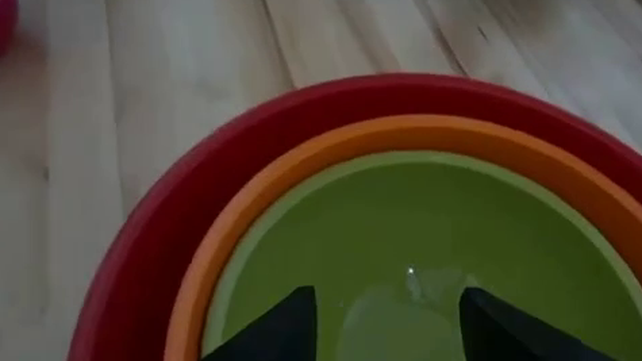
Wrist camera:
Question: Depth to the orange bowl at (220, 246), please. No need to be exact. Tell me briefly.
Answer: I'd say 18 cm.

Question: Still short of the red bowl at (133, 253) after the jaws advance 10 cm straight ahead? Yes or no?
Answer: No.

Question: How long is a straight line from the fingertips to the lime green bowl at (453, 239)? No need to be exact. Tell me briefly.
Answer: That's about 13 cm.

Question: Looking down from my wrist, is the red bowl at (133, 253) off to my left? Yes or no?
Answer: Yes.

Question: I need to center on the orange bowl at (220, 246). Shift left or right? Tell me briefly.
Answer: Looks like left.

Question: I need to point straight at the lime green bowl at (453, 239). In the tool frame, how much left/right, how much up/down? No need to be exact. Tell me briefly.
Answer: Go 5 cm to the right and 3 cm down.

